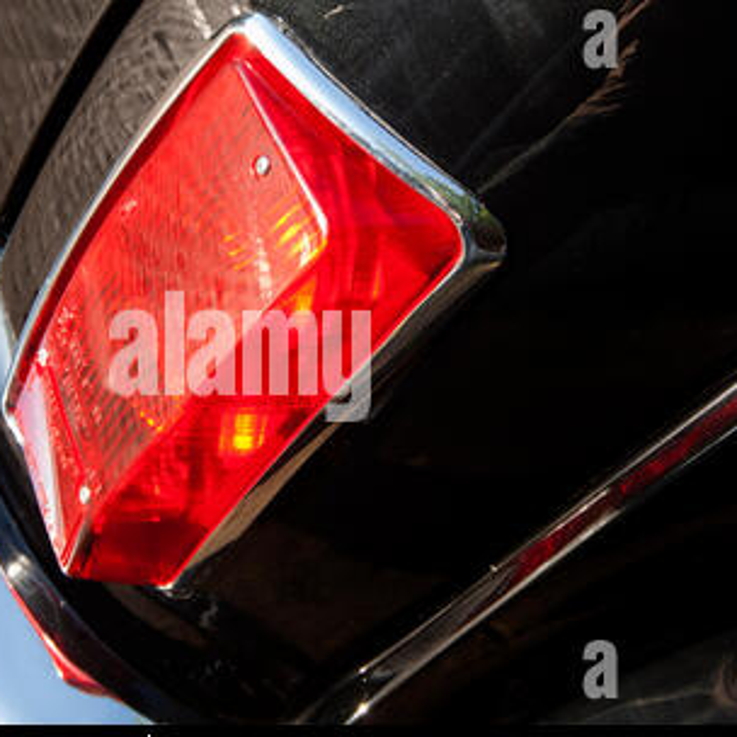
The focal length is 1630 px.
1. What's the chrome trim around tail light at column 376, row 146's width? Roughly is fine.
5 inches.
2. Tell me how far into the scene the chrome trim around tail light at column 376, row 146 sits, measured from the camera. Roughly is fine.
24 inches.
